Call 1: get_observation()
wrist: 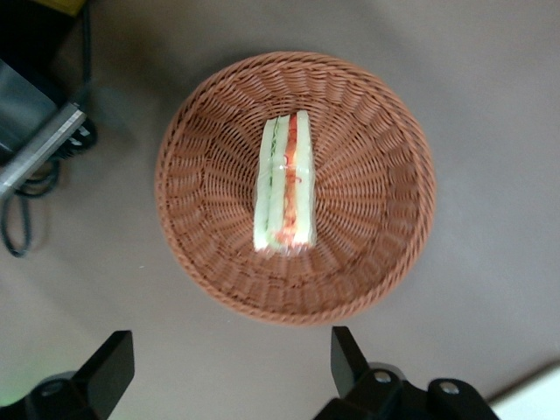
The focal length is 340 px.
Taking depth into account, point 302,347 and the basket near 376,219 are 21.1 cm apart.
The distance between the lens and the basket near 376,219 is 38.8 cm.
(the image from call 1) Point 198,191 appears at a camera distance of 40.1 cm.
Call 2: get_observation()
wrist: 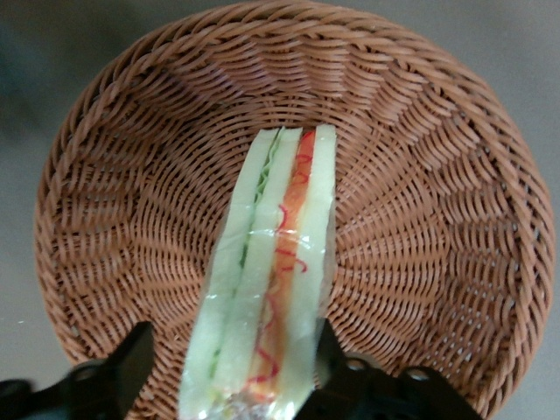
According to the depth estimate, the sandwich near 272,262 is 14.5 cm from the camera.
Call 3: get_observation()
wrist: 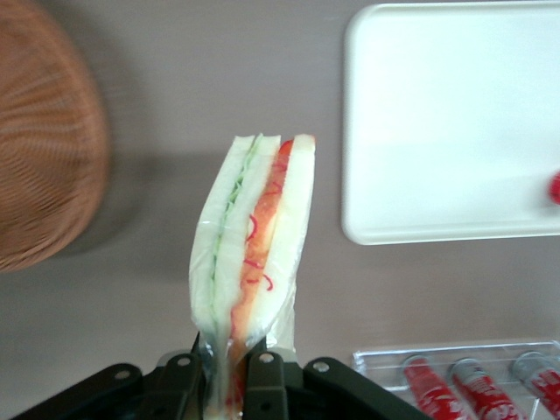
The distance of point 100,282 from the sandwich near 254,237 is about 37.6 cm.
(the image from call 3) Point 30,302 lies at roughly 43.7 cm from the camera.
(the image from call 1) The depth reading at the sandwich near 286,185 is 30.5 cm.
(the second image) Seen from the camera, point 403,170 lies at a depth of 21.0 cm.
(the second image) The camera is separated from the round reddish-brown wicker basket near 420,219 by 21.3 cm.
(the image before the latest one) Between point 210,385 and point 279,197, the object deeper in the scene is point 279,197.
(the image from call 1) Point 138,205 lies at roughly 43.5 cm from the camera.
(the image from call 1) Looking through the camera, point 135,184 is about 42.8 cm away.
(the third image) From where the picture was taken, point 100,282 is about 43.3 cm away.
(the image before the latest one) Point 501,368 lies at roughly 18.8 cm from the camera.
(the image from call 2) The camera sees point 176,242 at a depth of 23.6 cm.
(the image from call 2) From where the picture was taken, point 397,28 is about 15.6 cm away.
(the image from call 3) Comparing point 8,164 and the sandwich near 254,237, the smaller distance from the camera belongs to the sandwich near 254,237.
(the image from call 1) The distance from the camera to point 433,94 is 36.0 cm.
